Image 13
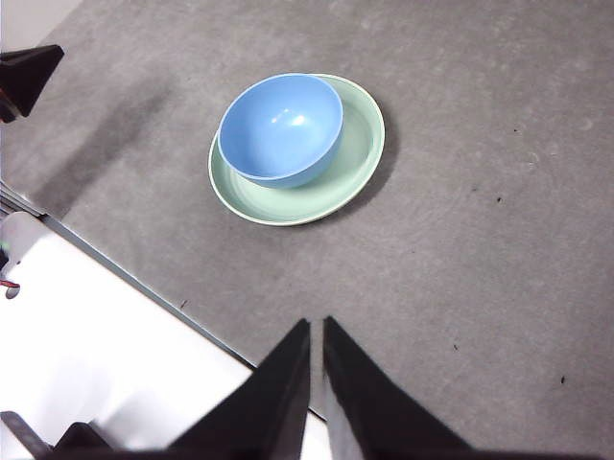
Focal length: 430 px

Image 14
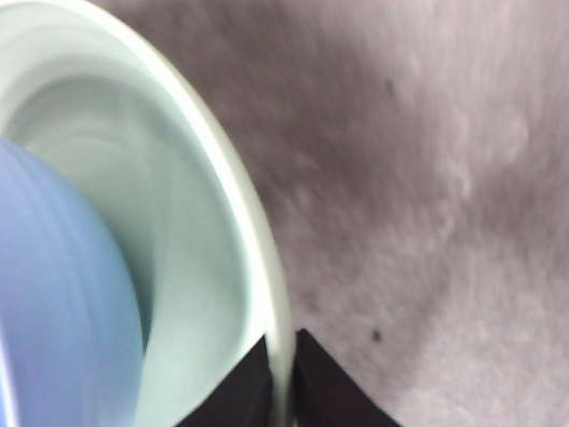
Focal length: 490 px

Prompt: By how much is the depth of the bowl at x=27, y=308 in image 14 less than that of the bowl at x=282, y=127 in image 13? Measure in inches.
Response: 15.5 inches.

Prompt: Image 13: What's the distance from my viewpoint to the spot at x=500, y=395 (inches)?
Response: 13.5 inches.

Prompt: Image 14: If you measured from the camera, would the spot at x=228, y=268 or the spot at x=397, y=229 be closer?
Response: The spot at x=228, y=268.

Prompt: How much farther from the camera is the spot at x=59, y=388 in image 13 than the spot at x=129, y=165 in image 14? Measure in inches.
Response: 11.1 inches.

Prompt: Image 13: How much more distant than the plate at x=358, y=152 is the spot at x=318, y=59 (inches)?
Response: 3.4 inches.

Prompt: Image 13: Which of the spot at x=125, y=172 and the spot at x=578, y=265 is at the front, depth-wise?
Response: The spot at x=578, y=265.

